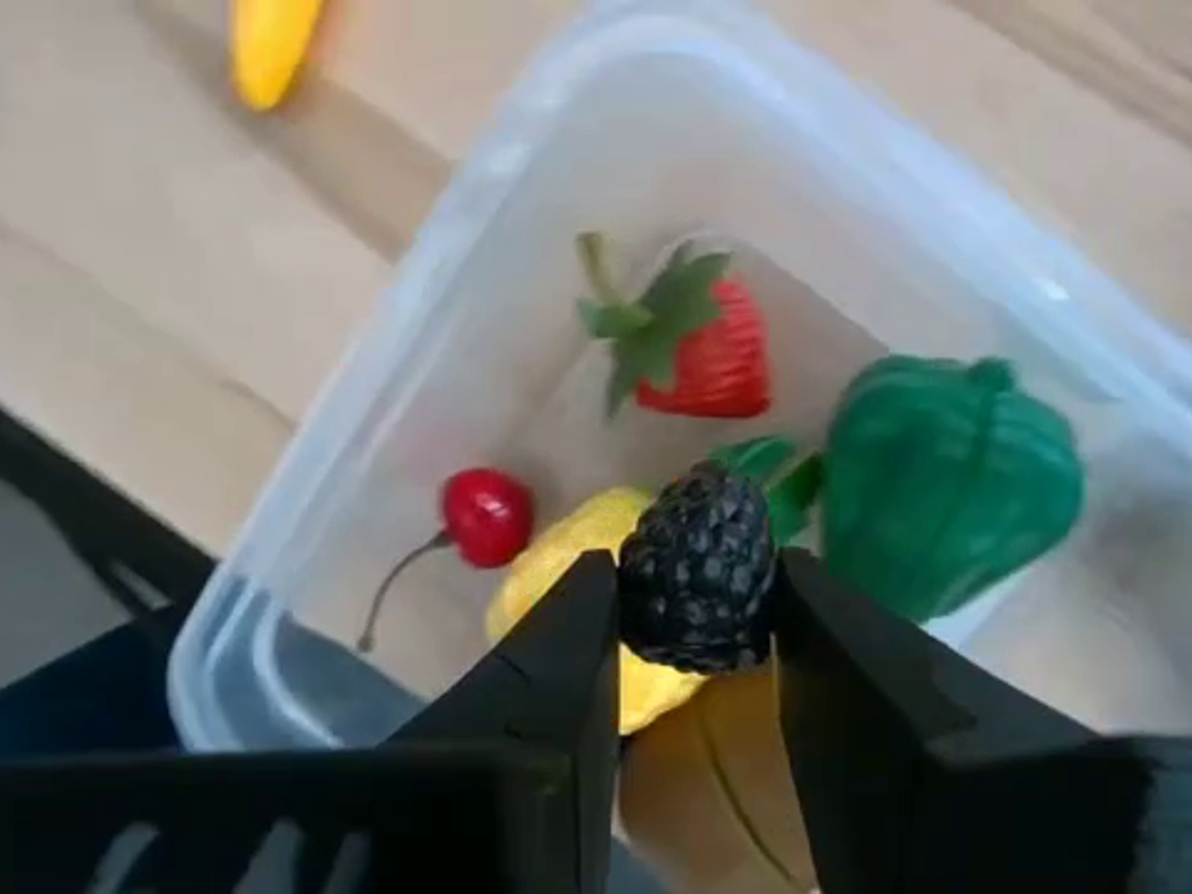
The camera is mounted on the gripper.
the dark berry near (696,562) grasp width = 2 cm
